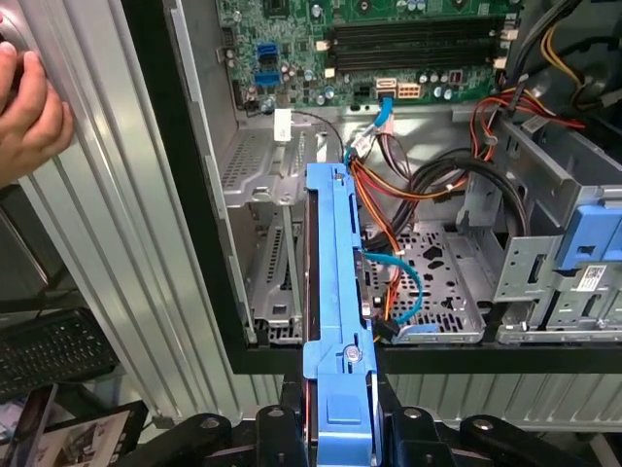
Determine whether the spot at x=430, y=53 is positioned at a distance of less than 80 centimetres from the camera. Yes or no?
Yes.
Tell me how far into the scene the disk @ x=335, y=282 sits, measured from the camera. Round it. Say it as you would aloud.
Fifteen centimetres.
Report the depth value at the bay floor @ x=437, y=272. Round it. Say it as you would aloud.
Thirty-nine centimetres.
